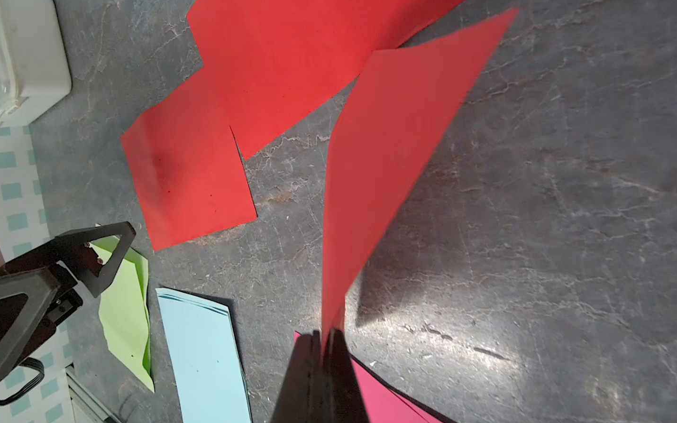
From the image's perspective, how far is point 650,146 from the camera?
0.159 m

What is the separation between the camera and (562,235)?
0.606 ft

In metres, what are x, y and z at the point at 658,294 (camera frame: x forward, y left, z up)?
(0.172, -0.155, -0.037)

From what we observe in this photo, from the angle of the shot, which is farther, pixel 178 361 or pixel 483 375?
pixel 178 361

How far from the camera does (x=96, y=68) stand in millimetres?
395

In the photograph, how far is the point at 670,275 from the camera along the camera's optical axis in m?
0.168

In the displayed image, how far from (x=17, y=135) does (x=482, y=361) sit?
872 millimetres

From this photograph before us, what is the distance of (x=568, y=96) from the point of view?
0.168 meters

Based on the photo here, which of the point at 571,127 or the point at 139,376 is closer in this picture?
the point at 571,127

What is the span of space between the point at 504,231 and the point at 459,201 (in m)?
0.029

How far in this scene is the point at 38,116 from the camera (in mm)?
521

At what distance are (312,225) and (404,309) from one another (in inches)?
3.62

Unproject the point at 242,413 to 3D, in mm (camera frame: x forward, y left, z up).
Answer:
(376, 111, -212)

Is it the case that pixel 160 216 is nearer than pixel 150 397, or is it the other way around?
pixel 160 216

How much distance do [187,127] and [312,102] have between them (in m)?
0.163

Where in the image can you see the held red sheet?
[384, 140]

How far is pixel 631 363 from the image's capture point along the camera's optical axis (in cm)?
18.5

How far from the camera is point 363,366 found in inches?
10.80
